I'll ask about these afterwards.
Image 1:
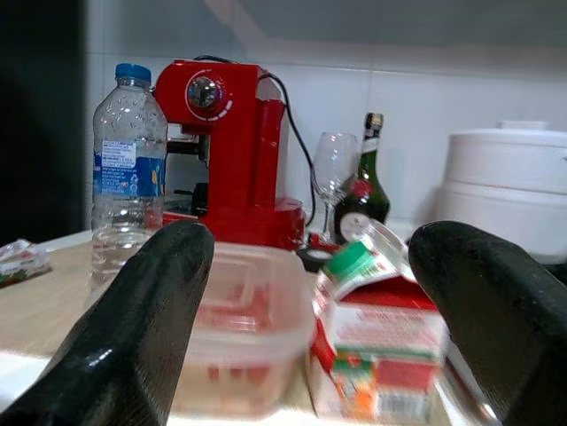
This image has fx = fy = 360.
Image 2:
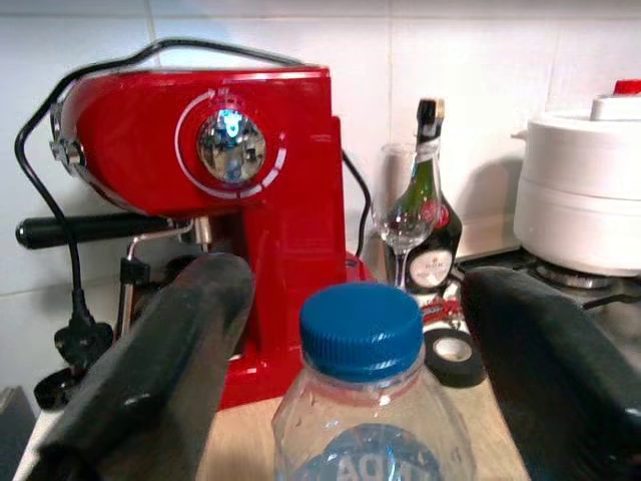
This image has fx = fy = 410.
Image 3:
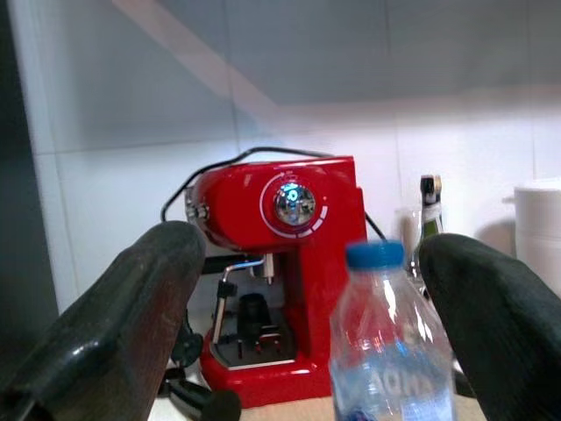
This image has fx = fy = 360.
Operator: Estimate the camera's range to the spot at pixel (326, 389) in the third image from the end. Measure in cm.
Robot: 20.8 cm
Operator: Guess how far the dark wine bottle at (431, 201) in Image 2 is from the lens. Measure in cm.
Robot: 48.2 cm
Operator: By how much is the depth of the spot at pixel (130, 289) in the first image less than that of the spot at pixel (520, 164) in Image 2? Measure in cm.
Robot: 58.0 cm
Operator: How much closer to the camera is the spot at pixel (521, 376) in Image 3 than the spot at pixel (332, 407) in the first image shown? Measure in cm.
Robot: 14.1 cm
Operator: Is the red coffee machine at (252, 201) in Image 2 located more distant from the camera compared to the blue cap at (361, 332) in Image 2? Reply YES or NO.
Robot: YES
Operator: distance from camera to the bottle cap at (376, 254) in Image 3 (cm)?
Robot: 17.7 cm
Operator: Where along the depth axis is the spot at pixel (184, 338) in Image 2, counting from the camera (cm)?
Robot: 6.4 cm
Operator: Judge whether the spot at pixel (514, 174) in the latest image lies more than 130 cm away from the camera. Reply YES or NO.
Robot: NO
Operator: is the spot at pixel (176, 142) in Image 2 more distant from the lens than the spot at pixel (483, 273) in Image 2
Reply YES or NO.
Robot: YES
